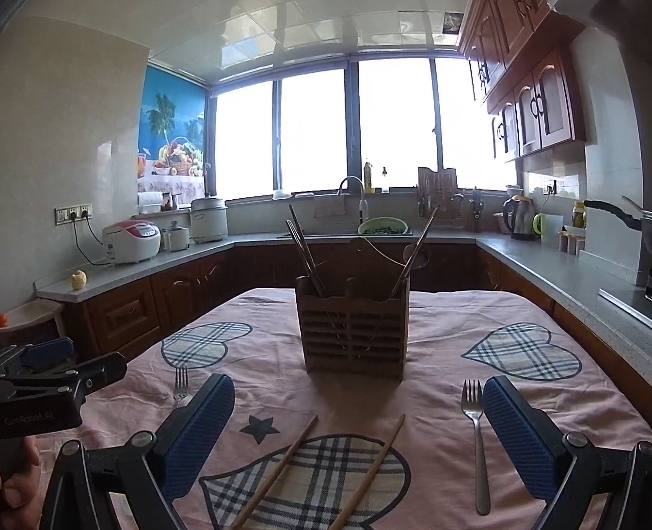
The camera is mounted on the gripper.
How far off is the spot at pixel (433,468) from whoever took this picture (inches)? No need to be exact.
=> Around 8 in
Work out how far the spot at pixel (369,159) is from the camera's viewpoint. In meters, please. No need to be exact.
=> Around 2.23 m
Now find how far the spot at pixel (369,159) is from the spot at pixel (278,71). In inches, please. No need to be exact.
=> Around 46 in
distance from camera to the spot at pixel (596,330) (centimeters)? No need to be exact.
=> Around 35 cm
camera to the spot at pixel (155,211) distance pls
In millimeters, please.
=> Around 1798 mm
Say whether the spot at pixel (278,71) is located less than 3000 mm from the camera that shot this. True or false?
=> True
